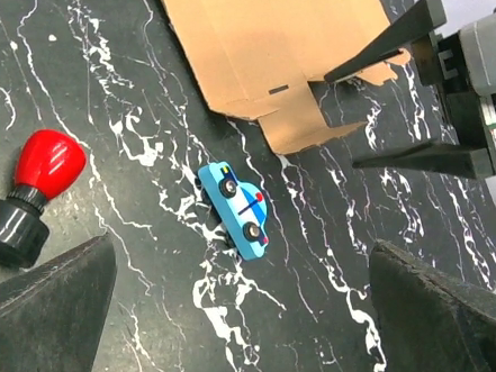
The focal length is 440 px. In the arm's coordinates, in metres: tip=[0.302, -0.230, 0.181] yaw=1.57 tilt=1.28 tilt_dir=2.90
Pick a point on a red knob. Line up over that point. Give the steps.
Red knob: pixel (52, 163)
Where the gripper would land: (75, 291)
Offset right in the picture ~ -0.033 m
Offset up in the picture ~ 0.066 m
Picture right, in the arm's axes = (cos(yaw), sin(yaw)) = (cos(1.57), sin(1.57)) = (0.001, 1.000)
Picture up, in the arm's axes = (-sin(yaw), cos(yaw)) = (-1.000, 0.001)
Move = offset right * picture right + offset up * picture up = -0.033 * (0.001, 1.000) + 0.066 * (-1.000, 0.001) = (-0.066, -0.033) m
Goal = tip + move = (0.302, -0.230) + (-0.066, -0.033) = (0.236, -0.263) m
Length of the move = sqrt((-0.066)**2 + (-0.033)**2) = 0.074 m
Lined up to begin with (within 0.02 m)? 0.074 >= 0.02, so no
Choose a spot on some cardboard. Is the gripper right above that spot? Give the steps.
Cardboard: pixel (271, 3)
Where the gripper would land: (75, 291)
Offset right in the picture ~ 0.157 m
Offset up in the picture ~ 0.301 m
Picture right, in the arm's axes = (cos(yaw), sin(yaw)) = (cos(1.57), sin(1.57)) = (0.001, 1.000)
Picture up, in the arm's axes = (-sin(yaw), cos(yaw)) = (-1.000, 0.001)
Move = offset right * picture right + offset up * picture up = 0.157 * (0.001, 1.000) + 0.301 * (-1.000, 0.001) = (-0.301, 0.157) m
Goal = tip + move = (0.302, -0.230) + (-0.301, 0.157) = (0.001, -0.073) m
Length of the move = sqrt((-0.301)**2 + 0.157**2) = 0.339 m
Lined up (within 0.02 m)? 0.339 >= 0.02, so no
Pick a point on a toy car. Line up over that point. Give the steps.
Toy car: pixel (239, 202)
Where the gripper would land: (75, 291)
Offset right in the picture ~ 0.109 m
Offset up in the picture ~ 0.073 m
Picture right, in the arm's axes = (cos(yaw), sin(yaw)) = (cos(1.57), sin(1.57)) = (0.001, 1.000)
Picture up, in the arm's axes = (-sin(yaw), cos(yaw)) = (-1.000, 0.001)
Move = offset right * picture right + offset up * picture up = 0.109 * (0.001, 1.000) + 0.073 * (-1.000, 0.001) = (-0.073, 0.109) m
Goal = tip + move = (0.302, -0.230) + (-0.073, 0.109) = (0.229, -0.121) m
Length of the move = sqrt((-0.073)**2 + 0.109**2) = 0.131 m
Lined up to begin with (within 0.02 m)? 0.131 >= 0.02, so no
